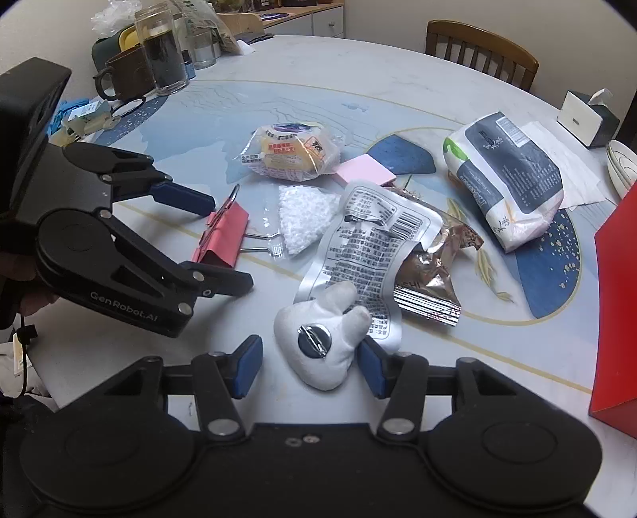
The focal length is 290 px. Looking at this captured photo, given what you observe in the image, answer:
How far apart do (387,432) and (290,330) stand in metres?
0.10

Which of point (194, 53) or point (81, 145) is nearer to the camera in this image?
point (81, 145)

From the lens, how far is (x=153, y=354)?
17.9cm

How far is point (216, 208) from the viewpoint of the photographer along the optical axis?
24.4 cm

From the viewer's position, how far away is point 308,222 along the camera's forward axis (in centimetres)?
20.7

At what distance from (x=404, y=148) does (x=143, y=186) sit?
0.819ft

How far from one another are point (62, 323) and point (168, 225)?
0.14 m

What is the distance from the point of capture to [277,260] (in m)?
0.21

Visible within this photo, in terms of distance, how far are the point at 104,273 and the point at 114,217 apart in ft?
0.15

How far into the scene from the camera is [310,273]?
189mm

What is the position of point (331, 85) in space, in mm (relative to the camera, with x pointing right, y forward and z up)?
(29, 371, 271)

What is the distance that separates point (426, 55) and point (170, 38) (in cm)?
50.2

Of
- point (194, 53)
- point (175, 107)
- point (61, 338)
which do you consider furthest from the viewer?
point (194, 53)

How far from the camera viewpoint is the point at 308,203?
213 millimetres

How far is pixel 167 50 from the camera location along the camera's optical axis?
0.35m

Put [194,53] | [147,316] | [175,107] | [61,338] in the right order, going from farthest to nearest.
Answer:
[194,53] > [175,107] > [61,338] > [147,316]

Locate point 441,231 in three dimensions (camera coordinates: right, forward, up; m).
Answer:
(0.081, 0.171, 0.025)

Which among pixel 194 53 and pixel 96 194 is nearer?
pixel 96 194

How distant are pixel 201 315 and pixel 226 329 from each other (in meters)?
0.02

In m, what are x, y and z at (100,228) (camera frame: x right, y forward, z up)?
(-0.105, 0.119, 0.022)

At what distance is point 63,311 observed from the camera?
19.8 cm

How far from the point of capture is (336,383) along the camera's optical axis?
0.15 metres

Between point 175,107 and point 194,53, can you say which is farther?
point 194,53
